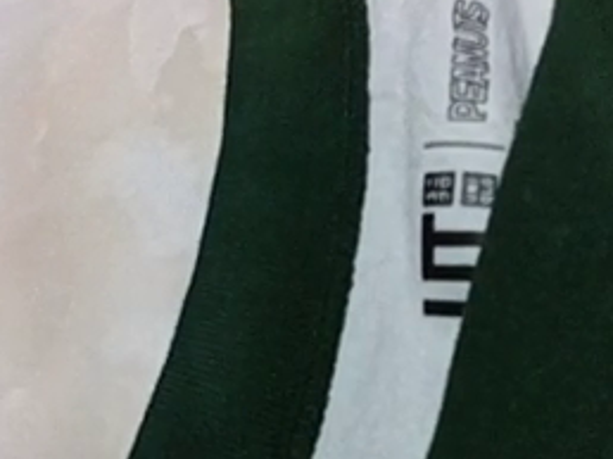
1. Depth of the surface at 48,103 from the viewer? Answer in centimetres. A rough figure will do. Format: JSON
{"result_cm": 14}
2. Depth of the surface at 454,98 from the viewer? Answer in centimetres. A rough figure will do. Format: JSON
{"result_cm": 12}
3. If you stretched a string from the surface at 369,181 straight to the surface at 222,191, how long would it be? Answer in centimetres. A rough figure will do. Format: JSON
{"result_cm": 2}
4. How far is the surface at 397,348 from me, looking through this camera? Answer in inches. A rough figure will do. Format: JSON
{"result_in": 4}
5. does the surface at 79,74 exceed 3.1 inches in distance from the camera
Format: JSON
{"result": true}
